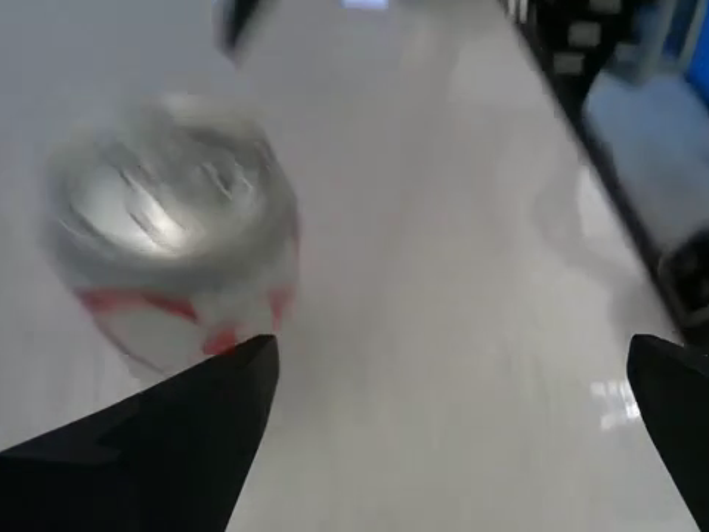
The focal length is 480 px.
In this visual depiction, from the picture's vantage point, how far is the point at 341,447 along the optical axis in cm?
21.2

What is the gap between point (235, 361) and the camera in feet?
0.30

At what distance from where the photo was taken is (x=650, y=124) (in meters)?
1.86

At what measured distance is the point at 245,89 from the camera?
329 millimetres

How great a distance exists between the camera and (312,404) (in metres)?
0.22

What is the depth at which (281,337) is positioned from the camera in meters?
0.24

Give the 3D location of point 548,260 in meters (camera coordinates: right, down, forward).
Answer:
(0.120, -0.003, 0.284)

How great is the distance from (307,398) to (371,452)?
3.8cm

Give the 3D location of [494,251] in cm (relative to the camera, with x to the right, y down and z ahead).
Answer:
(8.5, -0.9, 28.3)

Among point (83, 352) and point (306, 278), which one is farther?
point (306, 278)

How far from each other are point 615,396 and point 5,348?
0.29 m

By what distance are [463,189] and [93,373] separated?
225 millimetres

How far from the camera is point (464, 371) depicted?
0.24 m

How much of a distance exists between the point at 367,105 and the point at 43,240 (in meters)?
0.21

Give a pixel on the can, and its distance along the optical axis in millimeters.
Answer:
(172,238), 126 millimeters

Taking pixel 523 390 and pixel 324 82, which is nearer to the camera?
pixel 523 390

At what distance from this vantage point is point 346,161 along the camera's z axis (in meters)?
0.31
